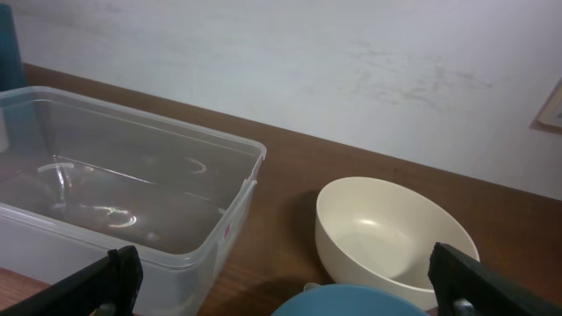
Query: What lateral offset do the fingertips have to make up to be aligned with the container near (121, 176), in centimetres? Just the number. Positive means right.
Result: -21.9
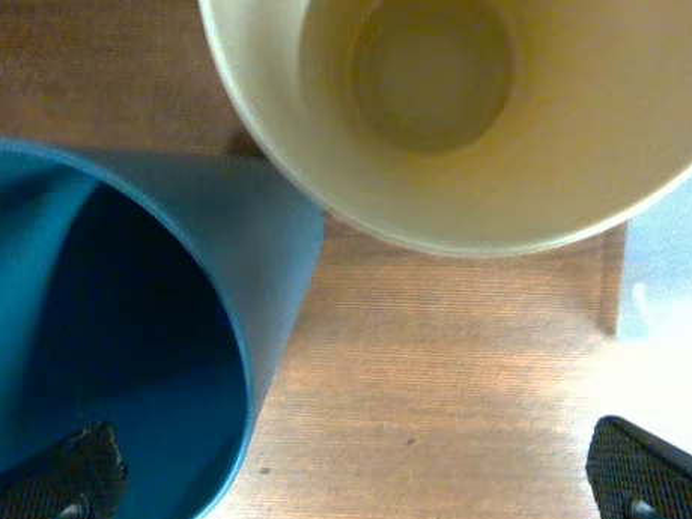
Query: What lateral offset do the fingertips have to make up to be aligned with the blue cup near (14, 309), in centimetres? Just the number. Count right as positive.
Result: -10.1
